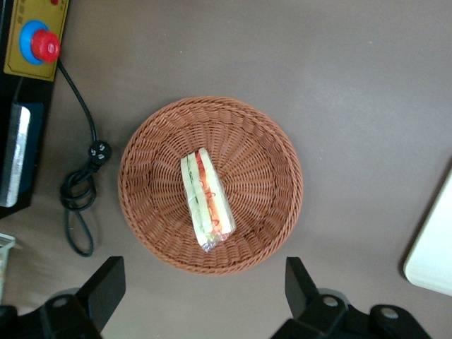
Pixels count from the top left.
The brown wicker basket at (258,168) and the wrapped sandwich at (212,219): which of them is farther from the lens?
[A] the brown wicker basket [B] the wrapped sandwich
[A]
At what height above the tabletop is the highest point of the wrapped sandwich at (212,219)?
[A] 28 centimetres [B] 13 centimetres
[B]
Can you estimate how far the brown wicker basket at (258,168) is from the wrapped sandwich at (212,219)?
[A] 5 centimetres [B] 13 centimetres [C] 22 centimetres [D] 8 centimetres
[B]
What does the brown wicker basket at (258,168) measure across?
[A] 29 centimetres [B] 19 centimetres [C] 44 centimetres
[A]
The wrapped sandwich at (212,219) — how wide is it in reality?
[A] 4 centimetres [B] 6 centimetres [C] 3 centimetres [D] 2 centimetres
[B]
